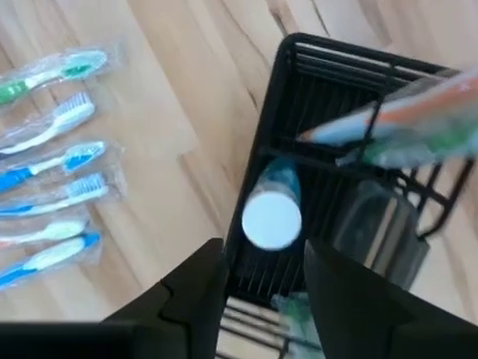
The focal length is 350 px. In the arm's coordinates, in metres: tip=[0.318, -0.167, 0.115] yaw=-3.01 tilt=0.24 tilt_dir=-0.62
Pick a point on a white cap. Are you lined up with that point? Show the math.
White cap: at (271, 218)
Spot straight below the gripper: (270, 230)
Gap right in the image: about 0.001 m
Gap up in the image: about 0.005 m
Image right, in the arm's axes = (cos(yaw), sin(yaw)) = (cos(-3.01), sin(-3.01)) = (-0.991, -0.131)
Image up, in the arm's axes = (-sin(yaw), cos(yaw)) = (0.131, -0.991)
Move = gap right * image right + gap up * image up = 0.001 * (-0.991, -0.131) + 0.005 * (0.131, -0.991) = (0.000, -0.005) m
Target = tip + move = (0.318, -0.167) + (0.000, -0.005) = (0.318, -0.172) m
Length of the move = sqrt(0.000^2 + (-0.005)^2) = 0.005 m
Lined up (within 0.02 m)? 0.005 < 0.02, so yes
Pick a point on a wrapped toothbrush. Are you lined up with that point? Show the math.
Wrapped toothbrush: at (429, 120)
Spot straight below the gripper: (270, 230)
Gap right in the image: about 0.050 m
Gap up in the image: about 0.041 m
Image right, in the arm's axes = (cos(yaw), sin(yaw)) = (cos(-3.01), sin(-3.01)) = (-0.991, -0.131)
Image up, in the arm's axes = (-sin(yaw), cos(yaw)) = (0.131, -0.991)
Move = gap right * image right + gap up * image up = 0.050 * (-0.991, -0.131) + 0.041 * (0.131, -0.991) = (-0.044, -0.047) m
Target = tip + move = (0.318, -0.167) + (-0.044, -0.047) = (0.274, -0.214) m
Length of the move = sqrt((-0.044)^2 + (-0.047)^2) = 0.064 m
Lined up (within 0.02 m)? 0.064 >= 0.02, so no
